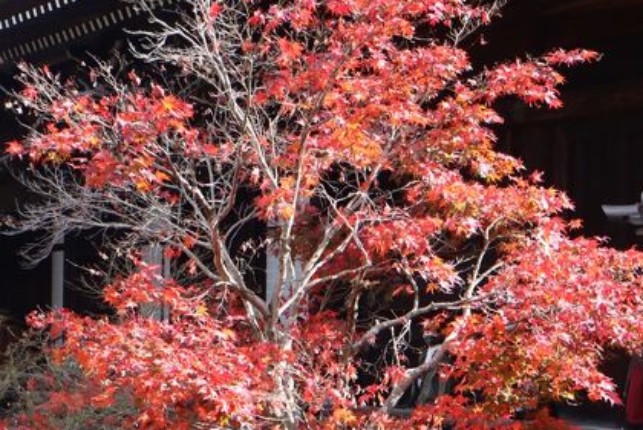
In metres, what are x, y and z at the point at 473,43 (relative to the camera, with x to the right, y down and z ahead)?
(1.21, -1.36, 9.14)

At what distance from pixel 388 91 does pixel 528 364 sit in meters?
1.77

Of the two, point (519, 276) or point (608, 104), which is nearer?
point (519, 276)

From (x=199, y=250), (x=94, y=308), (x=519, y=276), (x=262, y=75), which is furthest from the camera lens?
(x=94, y=308)

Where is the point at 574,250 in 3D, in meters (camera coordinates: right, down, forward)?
(1.38, 0.19, 6.25)

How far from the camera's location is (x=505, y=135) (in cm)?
955

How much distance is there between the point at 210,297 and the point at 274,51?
174cm

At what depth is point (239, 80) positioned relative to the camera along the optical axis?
6.87 meters

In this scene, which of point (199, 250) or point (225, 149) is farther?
point (199, 250)

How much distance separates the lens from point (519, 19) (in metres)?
9.28

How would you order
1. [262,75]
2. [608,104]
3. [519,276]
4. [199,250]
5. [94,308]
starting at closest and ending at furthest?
[519,276]
[262,75]
[608,104]
[199,250]
[94,308]

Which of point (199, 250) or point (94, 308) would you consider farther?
point (94, 308)

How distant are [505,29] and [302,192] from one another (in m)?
3.46

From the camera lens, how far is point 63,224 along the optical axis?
331 inches

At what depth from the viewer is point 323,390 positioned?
6344 mm

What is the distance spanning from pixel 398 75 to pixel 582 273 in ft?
5.20

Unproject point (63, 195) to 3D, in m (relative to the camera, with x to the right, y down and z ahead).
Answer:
(-1.91, -0.15, 8.28)

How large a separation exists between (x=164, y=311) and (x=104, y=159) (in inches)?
203

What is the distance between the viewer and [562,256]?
6.14 meters

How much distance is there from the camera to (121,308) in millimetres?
6411

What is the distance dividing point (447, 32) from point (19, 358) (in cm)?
547

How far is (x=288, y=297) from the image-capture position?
698 centimetres

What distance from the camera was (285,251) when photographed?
657cm
